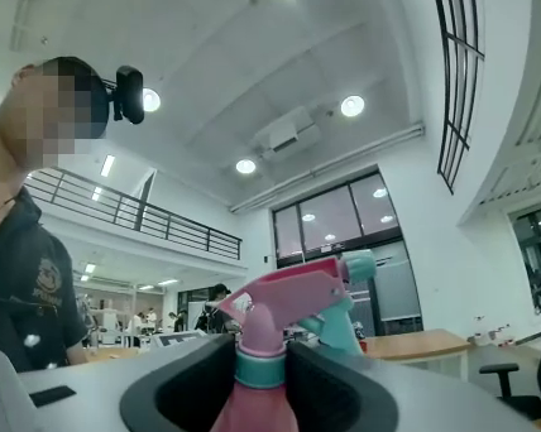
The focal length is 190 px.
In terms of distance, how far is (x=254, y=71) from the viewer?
10.891 ft

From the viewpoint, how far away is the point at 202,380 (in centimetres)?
6.3

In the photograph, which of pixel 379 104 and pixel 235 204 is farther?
pixel 235 204

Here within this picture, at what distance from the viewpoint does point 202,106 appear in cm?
373.4

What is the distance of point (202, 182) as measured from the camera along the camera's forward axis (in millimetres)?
5337

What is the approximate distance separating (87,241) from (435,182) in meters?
7.013

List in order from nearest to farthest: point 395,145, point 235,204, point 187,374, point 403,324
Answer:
point 187,374 < point 403,324 < point 395,145 < point 235,204

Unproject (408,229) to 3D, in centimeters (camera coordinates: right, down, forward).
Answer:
(283.0, 19.3, 344.1)

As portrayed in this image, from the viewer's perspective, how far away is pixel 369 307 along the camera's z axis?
3670mm

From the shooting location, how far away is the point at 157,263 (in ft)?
12.442

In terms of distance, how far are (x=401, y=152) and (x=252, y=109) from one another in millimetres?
3542

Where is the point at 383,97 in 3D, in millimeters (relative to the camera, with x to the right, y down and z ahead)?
(2490, -2700, 3683)

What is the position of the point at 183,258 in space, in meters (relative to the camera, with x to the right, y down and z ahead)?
(-2.023, 0.951, 4.126)

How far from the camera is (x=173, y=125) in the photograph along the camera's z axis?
391.8 cm

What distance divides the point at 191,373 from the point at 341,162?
207.51 inches

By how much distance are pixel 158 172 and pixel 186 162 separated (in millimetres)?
796

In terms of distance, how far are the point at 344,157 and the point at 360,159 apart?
449 millimetres

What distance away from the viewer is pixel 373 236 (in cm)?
407.1

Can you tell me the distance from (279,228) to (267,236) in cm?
51.5

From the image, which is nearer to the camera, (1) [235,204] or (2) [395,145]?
(2) [395,145]

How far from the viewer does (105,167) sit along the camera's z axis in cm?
402.4

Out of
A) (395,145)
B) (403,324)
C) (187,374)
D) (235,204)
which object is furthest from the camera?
(235,204)
